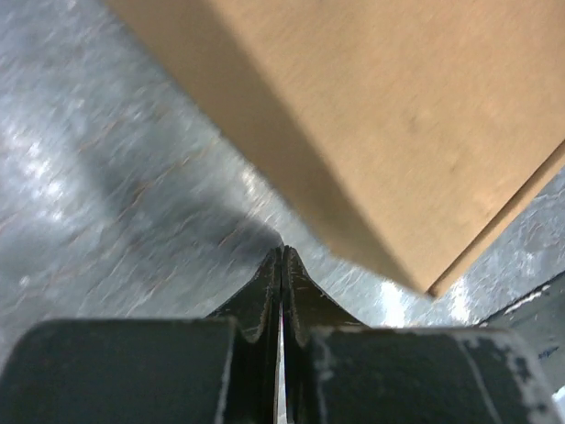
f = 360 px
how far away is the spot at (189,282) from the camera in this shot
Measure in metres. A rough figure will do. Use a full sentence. The z-distance from the camera to the spot at (189,282) is 0.14 m.
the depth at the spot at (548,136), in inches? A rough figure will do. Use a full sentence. The spot at (548,136) lies at roughly 5 in from the camera.
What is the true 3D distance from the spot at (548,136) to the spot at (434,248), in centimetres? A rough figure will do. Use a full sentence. The actual distance between the spot at (548,136) and the spot at (434,248) is close to 6 cm.
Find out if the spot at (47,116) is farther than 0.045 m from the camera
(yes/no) Yes.
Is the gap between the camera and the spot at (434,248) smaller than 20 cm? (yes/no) Yes.
